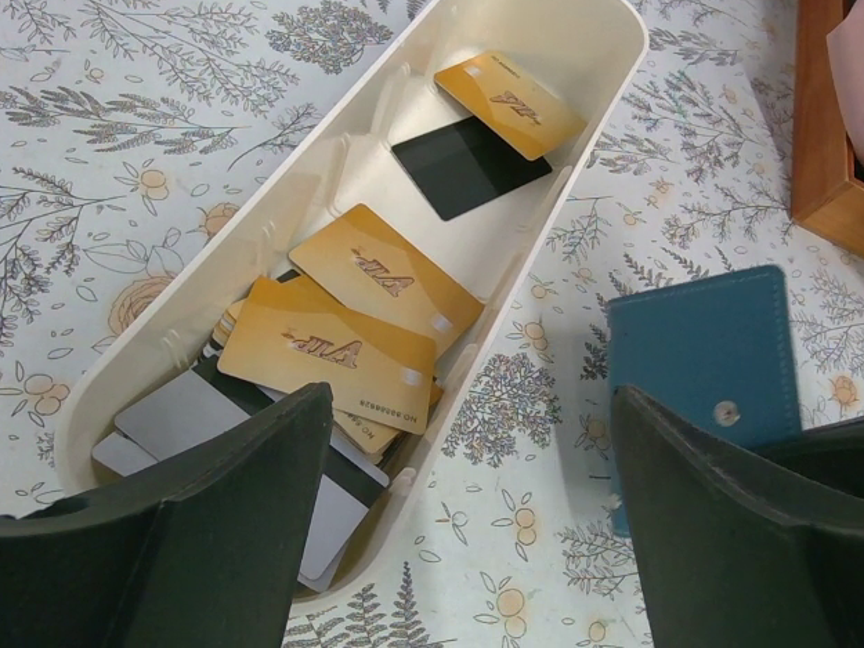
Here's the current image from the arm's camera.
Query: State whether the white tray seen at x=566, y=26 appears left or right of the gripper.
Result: Right for the white tray seen at x=566, y=26.
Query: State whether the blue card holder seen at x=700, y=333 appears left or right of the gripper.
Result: Right for the blue card holder seen at x=700, y=333.
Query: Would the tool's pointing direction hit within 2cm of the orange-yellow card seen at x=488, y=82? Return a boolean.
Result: false
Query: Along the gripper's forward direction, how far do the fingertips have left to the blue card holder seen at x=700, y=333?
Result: I'd say 6.2cm.
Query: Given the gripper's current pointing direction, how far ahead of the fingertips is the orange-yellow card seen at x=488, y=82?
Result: 26.0cm more.
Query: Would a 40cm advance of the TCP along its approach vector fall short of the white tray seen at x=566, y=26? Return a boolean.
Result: false
